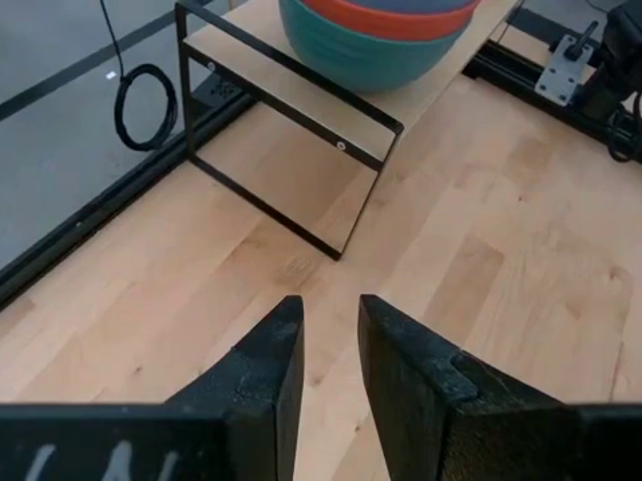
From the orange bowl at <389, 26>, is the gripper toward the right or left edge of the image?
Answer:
left
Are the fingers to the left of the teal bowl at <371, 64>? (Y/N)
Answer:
Y
